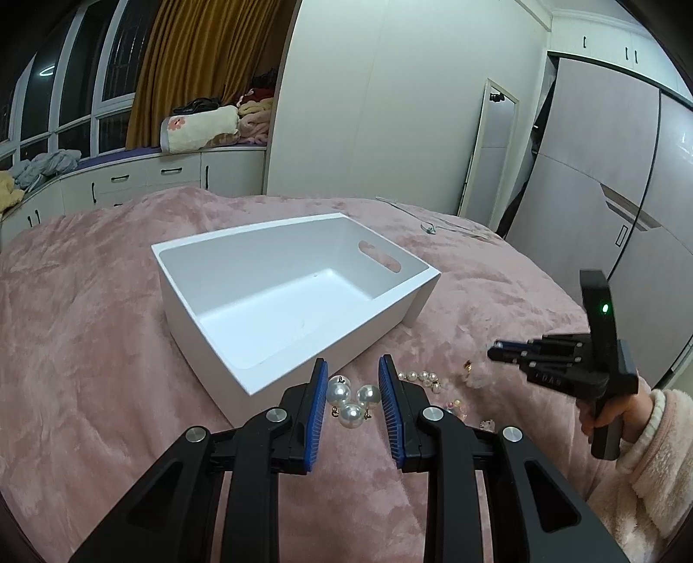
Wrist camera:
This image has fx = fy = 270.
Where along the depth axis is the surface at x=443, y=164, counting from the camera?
Depth: 138.6 cm.
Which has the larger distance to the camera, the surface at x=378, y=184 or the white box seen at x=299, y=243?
The surface at x=378, y=184 is the farther one.
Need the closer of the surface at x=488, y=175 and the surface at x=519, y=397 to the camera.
I'd say the surface at x=519, y=397.
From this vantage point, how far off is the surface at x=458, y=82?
Somewhere near 105.5 cm.
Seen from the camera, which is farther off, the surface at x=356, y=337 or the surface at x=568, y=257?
the surface at x=568, y=257
